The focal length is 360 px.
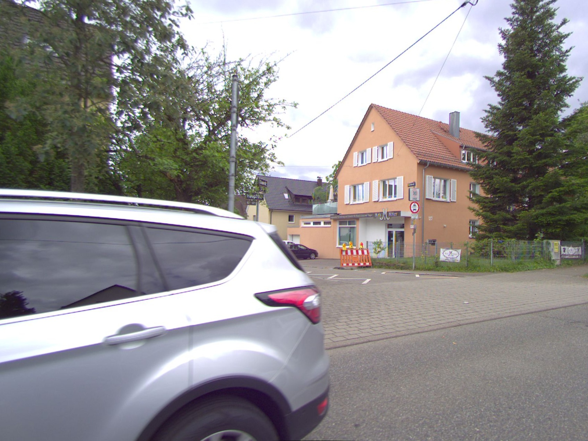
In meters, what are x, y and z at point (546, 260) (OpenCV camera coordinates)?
(11.23, 1.72, 15.36)

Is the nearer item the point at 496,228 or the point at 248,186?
the point at 248,186

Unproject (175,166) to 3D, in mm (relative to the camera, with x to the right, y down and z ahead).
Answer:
(-2528, -1110, 7992)

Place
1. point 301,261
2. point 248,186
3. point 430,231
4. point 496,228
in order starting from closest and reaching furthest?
1. point 301,261
2. point 248,186
3. point 496,228
4. point 430,231

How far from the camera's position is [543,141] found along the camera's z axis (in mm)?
17887

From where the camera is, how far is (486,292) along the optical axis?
881 cm

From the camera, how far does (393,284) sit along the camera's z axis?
9968mm

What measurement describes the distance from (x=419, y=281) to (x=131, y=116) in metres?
8.84

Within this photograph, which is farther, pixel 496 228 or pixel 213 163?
pixel 496 228

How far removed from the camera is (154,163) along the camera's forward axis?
7806 millimetres

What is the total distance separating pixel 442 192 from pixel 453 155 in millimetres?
3155

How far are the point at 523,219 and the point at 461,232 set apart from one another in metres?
9.30

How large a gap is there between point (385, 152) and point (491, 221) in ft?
33.9

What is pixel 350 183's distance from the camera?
105ft

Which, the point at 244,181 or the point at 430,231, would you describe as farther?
the point at 430,231

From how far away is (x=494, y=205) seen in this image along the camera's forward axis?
20.4 meters

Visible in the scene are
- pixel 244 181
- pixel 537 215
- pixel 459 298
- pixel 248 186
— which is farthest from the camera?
pixel 537 215

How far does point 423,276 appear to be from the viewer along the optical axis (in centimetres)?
1191

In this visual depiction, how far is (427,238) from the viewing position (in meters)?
23.3

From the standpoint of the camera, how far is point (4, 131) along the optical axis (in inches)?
289

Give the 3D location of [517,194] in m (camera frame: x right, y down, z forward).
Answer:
(13.26, -1.46, 20.63)

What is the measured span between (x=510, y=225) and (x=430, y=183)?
7.93 meters

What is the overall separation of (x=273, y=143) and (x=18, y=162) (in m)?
5.71
